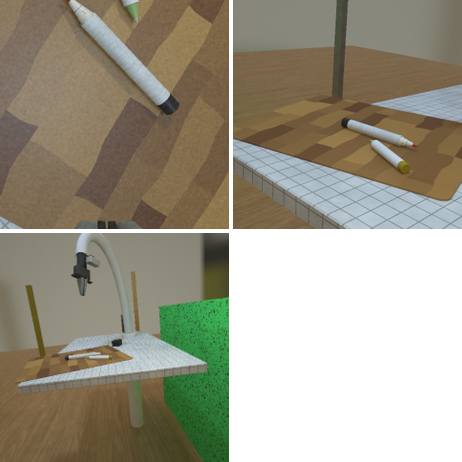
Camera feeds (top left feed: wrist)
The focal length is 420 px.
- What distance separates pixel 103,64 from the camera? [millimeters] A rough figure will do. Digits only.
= 384
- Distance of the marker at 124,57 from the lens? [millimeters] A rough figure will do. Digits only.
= 373
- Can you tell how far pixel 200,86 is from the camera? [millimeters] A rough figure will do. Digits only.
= 420
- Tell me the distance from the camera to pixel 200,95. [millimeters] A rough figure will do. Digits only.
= 421
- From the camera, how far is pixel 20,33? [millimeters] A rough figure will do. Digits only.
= 355
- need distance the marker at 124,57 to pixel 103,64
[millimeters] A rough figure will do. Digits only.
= 22
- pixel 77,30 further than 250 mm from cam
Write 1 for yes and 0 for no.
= 1
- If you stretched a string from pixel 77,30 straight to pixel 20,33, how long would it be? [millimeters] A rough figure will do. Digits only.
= 52
